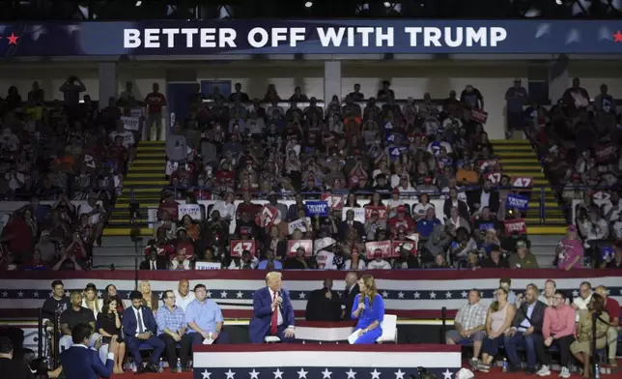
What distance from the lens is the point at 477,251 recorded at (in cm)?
2555

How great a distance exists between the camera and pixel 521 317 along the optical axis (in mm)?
21750

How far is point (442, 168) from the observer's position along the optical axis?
97.9 ft

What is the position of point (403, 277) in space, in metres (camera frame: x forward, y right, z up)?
(23.88, 1.63, -1.57)

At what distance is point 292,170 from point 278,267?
5.61 m

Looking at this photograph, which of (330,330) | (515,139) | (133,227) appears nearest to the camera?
(330,330)

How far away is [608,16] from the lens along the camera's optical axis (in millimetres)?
32250

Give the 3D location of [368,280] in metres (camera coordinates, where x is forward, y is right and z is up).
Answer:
(19.58, 0.83, -1.33)

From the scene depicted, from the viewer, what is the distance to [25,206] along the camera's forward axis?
2856cm

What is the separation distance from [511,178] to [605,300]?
884cm

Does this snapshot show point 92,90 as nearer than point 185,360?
No

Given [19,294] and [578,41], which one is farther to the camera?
[578,41]

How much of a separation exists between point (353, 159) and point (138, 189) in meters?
5.47

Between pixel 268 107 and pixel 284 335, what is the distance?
14.0 meters

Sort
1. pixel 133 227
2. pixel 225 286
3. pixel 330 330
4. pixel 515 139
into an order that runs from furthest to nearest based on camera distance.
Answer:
pixel 515 139 > pixel 133 227 > pixel 225 286 > pixel 330 330

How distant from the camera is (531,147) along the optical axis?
3384 centimetres

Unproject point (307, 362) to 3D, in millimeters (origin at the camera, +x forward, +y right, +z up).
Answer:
(18438, -46, -2358)

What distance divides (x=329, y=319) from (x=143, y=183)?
11.6m

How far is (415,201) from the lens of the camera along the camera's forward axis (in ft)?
95.5

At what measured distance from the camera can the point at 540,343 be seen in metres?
21.5

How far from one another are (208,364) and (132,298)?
355cm

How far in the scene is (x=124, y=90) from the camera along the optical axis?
36.6 metres

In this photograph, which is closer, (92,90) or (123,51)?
(123,51)
